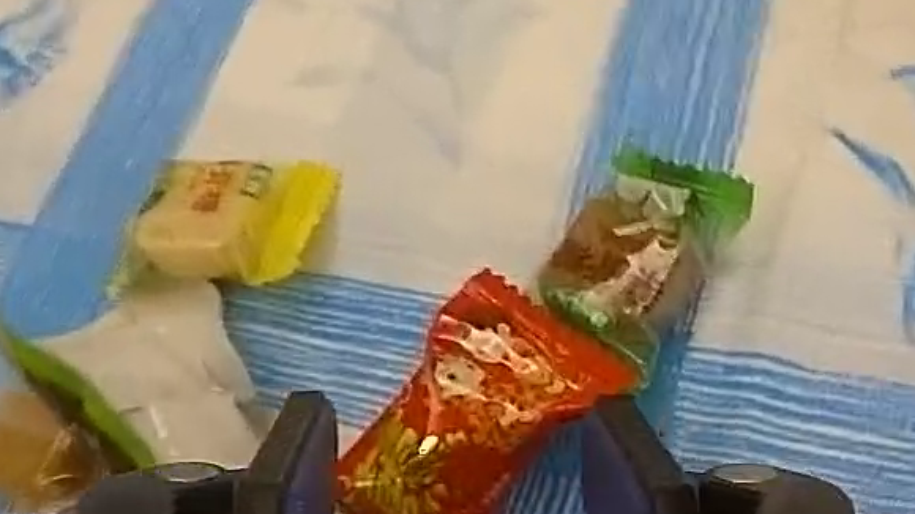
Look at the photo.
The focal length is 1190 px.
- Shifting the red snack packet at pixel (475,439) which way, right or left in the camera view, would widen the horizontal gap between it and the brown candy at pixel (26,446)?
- Right.
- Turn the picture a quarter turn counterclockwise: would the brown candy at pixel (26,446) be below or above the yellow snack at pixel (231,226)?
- Below.
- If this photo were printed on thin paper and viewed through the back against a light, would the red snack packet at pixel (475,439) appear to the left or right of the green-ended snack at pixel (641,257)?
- Right.
